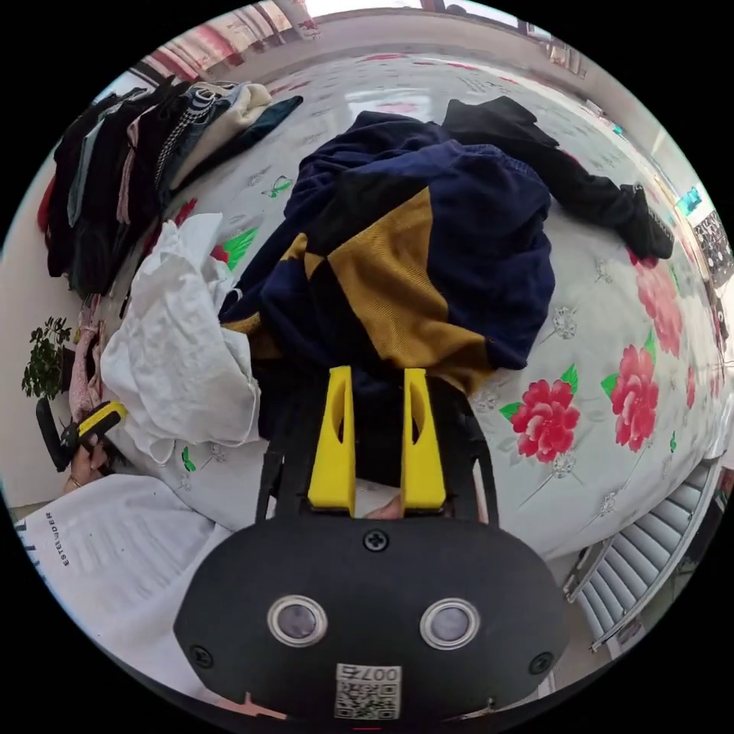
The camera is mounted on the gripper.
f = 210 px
Which is the closer of the two, pixel [529, 398] or pixel [219, 465]? pixel [529, 398]
Which one is deeper in the image, pixel [210, 511] or pixel [540, 419]? pixel [210, 511]
Work out how far pixel [187, 477] is from the camera's viewpoint. I need it in cm. ~27.7 centimetres
How far is pixel [552, 342] from me, looking through this camera, in cm? ~18.5 centimetres
